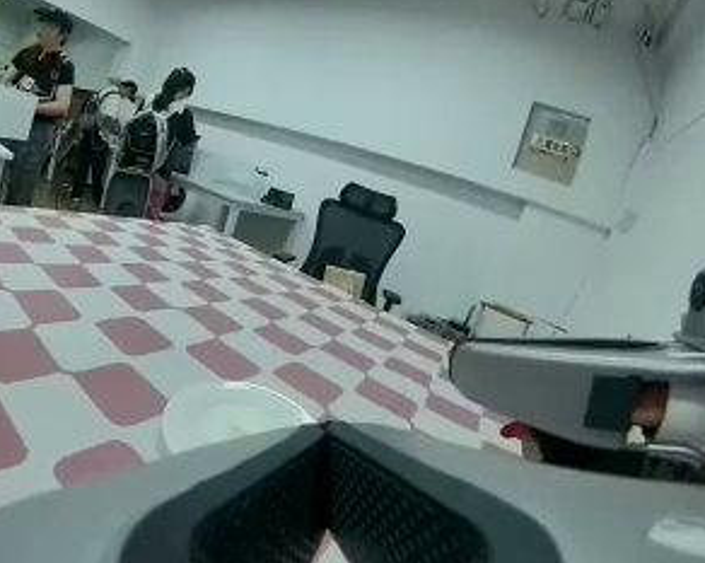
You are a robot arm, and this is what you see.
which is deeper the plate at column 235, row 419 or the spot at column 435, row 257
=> Looks like the spot at column 435, row 257.
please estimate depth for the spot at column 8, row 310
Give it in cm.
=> 30.1 centimetres from the camera.
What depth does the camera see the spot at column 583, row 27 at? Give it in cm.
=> Roughly 233.0 centimetres from the viewpoint.
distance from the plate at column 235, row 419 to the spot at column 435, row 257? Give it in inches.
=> Somewhere around 107.3 inches.
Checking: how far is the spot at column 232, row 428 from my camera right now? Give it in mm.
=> Somewhere near 314 millimetres.
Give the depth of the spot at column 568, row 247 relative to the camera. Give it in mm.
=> That's 2535 millimetres.
